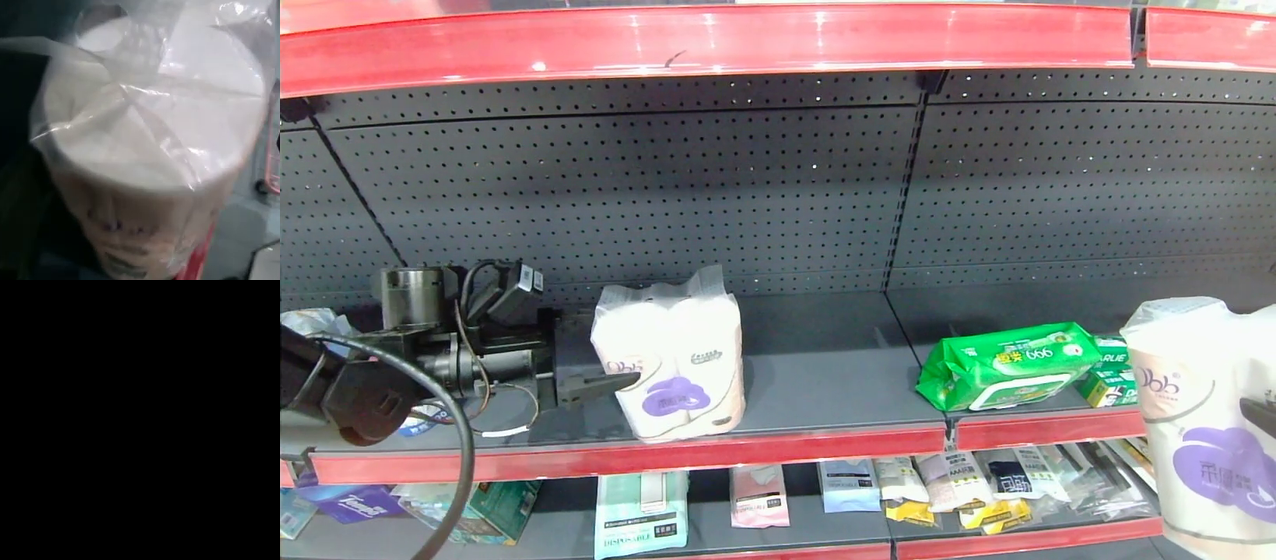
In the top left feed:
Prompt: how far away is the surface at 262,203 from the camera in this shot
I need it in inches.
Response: The camera is 54 in from the surface at 262,203.

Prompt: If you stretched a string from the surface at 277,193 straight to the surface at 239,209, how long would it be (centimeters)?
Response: 21 cm or so.

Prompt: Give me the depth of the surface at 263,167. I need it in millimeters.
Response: Somewhere near 1460 mm.

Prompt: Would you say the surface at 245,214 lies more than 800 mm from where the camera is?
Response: yes

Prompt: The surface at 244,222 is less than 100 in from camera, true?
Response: yes

